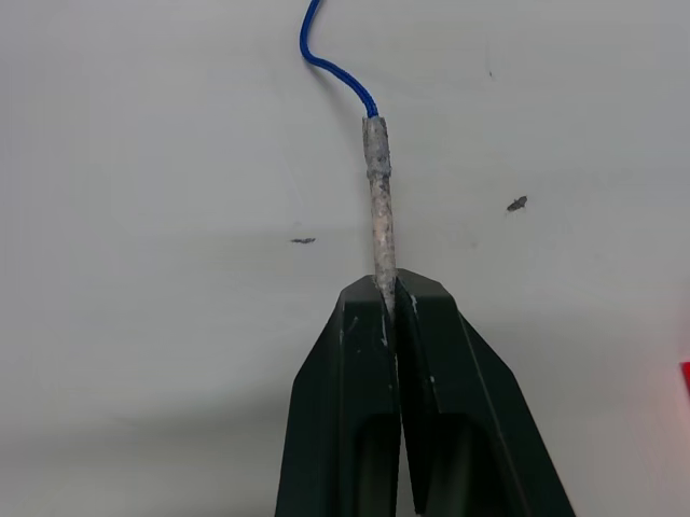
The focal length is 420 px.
The depth of the surface at column 298, row 55 is 13.3 cm.
When the surface at column 366, row 359 and the surface at column 204, row 296 are compared by distance to the camera, the closer is the surface at column 366, row 359.
Between the surface at column 459, row 323 and the surface at column 494, row 287, the lens is nearest to the surface at column 459, row 323.
Along the camera's viewing axis, the surface at column 480, row 285 is 11.3 cm out.
The z-distance from the camera to the surface at column 372, row 281 is 9.5 cm.
From the surface at column 372, row 281 to the surface at column 366, row 359 it is 3.3 cm.
